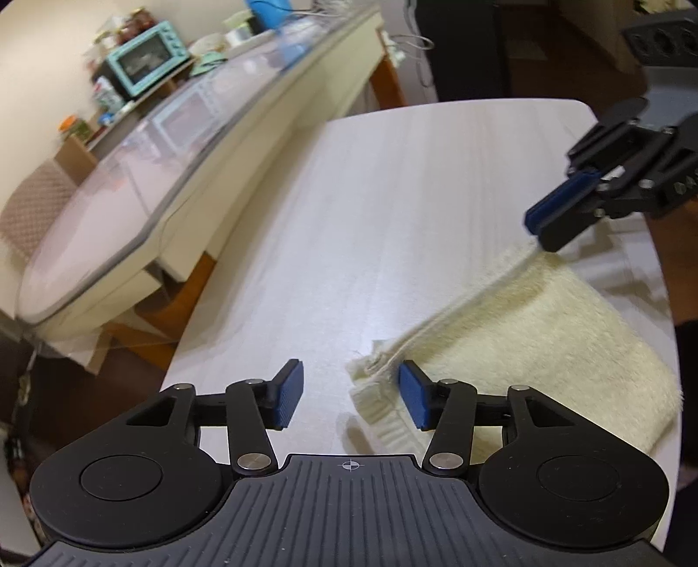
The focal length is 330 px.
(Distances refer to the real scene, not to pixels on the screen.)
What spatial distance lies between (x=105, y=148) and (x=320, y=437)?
170.5 cm

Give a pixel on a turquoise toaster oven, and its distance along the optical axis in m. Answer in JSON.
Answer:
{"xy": [144, 70], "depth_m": 1.123}

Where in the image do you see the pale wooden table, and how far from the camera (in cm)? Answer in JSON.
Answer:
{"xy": [393, 196], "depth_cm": 27.7}

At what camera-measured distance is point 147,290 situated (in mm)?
253

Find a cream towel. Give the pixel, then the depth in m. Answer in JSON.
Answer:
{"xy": [545, 340], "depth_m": 0.160}

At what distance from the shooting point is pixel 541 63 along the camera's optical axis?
1.60m

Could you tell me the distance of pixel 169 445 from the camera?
0.189ft

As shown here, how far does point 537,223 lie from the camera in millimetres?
168

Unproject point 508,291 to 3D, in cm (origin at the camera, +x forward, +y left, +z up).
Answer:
(18.2, -9.5, -0.1)

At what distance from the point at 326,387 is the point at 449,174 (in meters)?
0.21

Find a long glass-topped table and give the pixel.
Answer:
(131,196)

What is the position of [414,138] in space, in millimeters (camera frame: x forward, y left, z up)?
(318, -69, 161)

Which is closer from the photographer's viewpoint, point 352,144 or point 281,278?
point 281,278

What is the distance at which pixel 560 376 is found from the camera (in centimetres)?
14.7

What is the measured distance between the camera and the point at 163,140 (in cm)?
41.4

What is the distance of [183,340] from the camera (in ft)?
0.90

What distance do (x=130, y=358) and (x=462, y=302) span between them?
1.63 metres

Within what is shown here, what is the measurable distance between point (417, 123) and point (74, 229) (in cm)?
53.1

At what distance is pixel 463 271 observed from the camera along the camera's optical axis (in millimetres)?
212

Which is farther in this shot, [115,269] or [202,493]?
[115,269]

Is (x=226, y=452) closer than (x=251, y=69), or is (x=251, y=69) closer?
(x=226, y=452)
